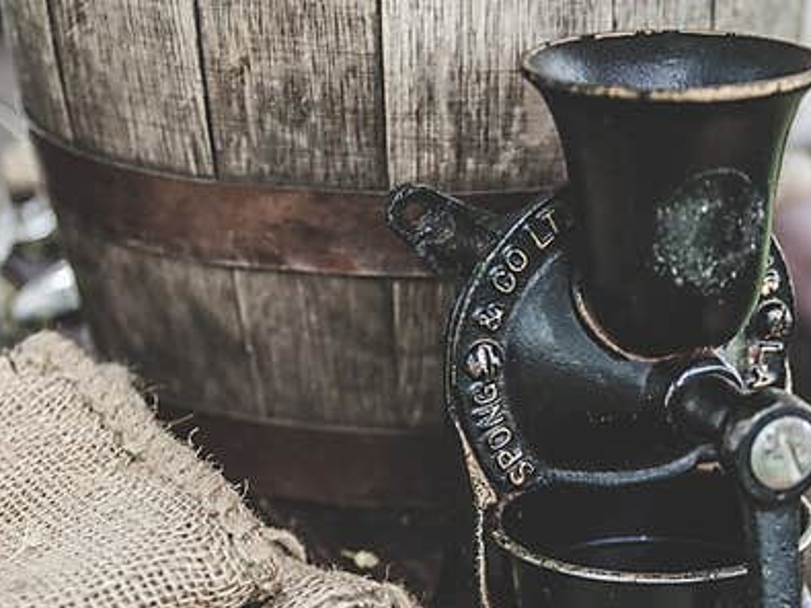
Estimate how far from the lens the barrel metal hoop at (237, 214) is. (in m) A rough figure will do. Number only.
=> 0.89
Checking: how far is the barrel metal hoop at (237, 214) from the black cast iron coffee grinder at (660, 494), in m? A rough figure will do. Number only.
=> 0.17
